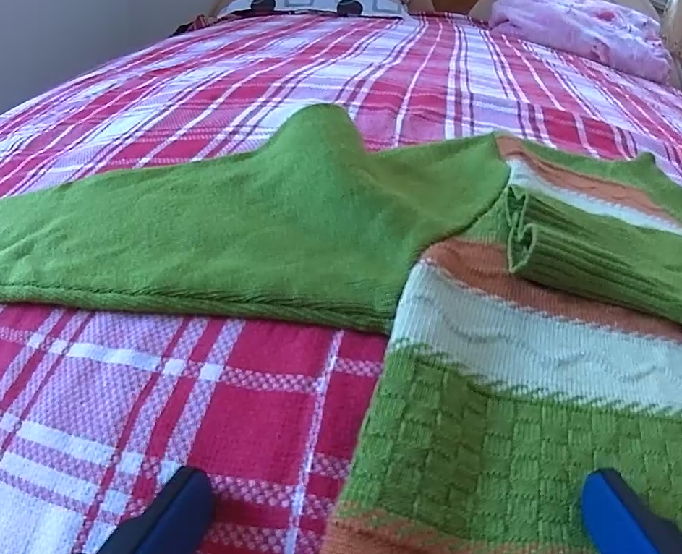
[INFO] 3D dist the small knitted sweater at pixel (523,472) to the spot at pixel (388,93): 371 millimetres
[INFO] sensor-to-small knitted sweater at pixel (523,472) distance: 102 millimetres
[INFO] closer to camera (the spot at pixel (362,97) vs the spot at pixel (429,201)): The spot at pixel (429,201)
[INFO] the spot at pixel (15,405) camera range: 124 millimetres
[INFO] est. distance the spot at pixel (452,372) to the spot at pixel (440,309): 26 millimetres
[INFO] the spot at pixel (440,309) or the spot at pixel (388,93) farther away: The spot at pixel (388,93)
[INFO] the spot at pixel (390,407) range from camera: 114 millimetres
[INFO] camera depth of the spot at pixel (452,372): 125 millimetres
